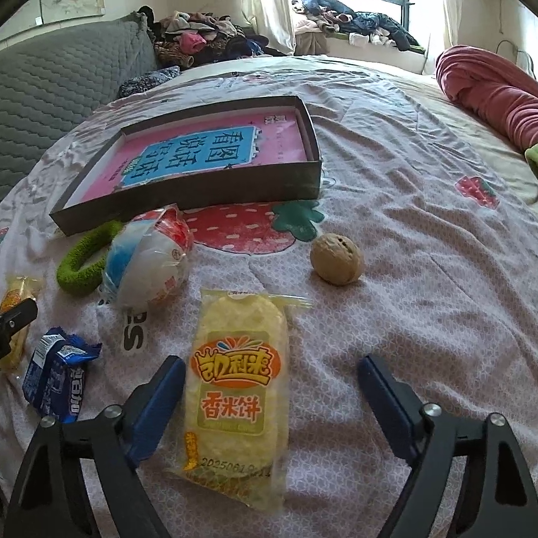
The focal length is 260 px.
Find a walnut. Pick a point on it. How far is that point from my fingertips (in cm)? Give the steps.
Where the fingertips would meet: at (275, 359), depth ≈ 12.9 cm
Walnut: at (337, 258), depth ≈ 13.9 cm
Ahead = object depth - fingertip depth = 13.9 - 12.9 = 1.0 cm
Right of the fingertips ≈ 3.4 cm
Down from the fingertips ≈ -5.4 cm
Straight-line distance = sqrt(ahead^2 + right^2 + down^2) = sqrt(1.0^2 + 3.4^2 + (-5.4)^2) = 6.5 cm
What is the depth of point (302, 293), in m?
0.143
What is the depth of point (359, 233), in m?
0.173
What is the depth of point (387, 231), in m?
0.171
